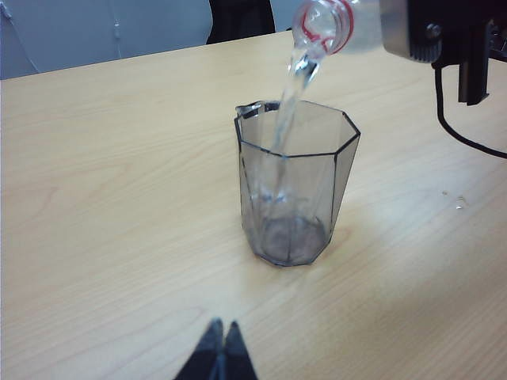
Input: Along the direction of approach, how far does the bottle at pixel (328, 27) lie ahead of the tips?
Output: About 6.2 in
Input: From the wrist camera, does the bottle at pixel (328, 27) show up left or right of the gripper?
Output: Right
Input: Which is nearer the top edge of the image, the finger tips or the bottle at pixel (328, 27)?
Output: The bottle at pixel (328, 27)
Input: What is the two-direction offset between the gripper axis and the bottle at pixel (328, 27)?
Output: Right 1.8 in / up 2.4 in
